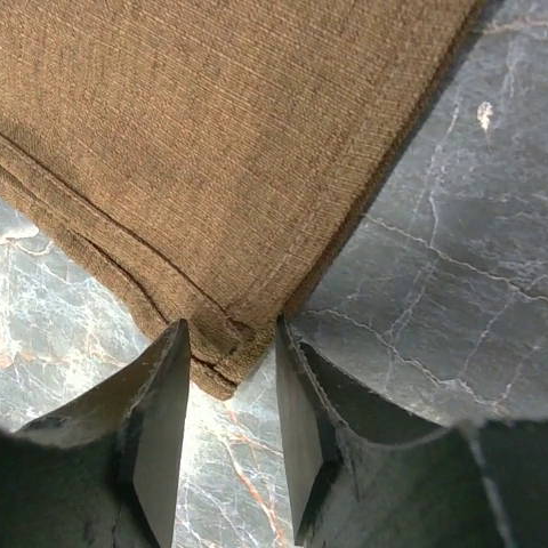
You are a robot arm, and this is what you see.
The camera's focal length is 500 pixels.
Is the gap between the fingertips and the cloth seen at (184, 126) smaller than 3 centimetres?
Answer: No.
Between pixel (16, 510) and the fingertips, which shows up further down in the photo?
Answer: Pixel (16, 510).
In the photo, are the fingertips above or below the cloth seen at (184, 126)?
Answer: Below.
